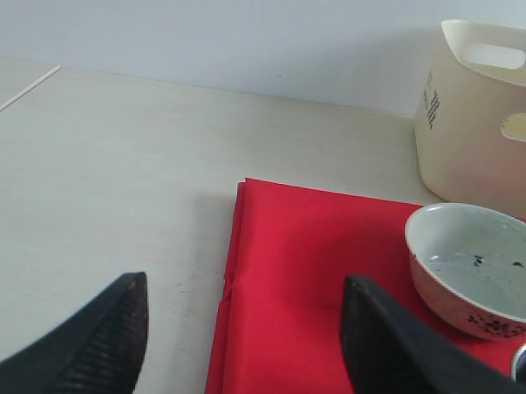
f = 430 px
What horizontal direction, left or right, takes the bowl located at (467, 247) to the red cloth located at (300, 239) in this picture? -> left
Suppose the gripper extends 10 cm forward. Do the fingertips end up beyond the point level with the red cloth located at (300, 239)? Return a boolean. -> False
